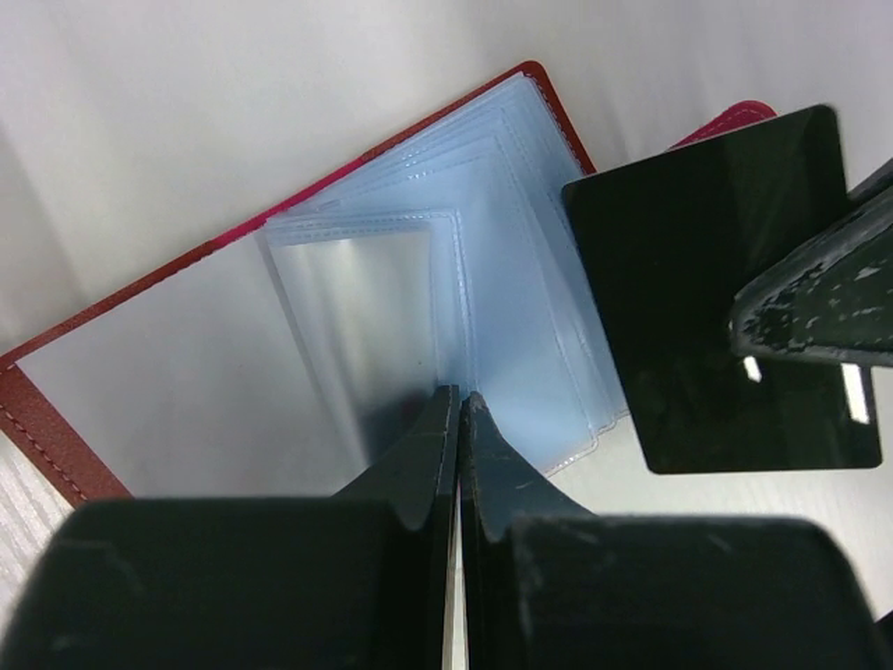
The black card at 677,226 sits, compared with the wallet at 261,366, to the right in the photo.
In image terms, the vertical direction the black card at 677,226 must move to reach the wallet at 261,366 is down.
